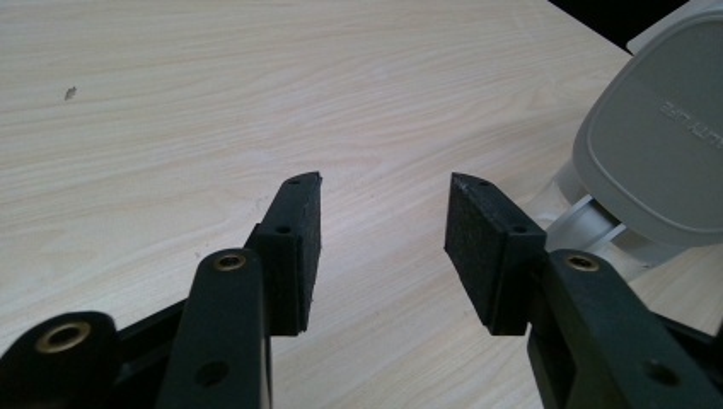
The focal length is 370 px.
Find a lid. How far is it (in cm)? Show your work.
Location: (655, 154)
Edges: (647, 43), (647, 237)
Size in the image = 237 - 43 = 194 px
Physical size: about 8.0 cm
Distance from the camera = focal length * physical size / size in the image = 370 * 8.0 / 194 = 15.3 cm
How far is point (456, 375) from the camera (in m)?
0.205
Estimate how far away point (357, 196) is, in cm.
26.9
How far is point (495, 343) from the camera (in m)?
0.222
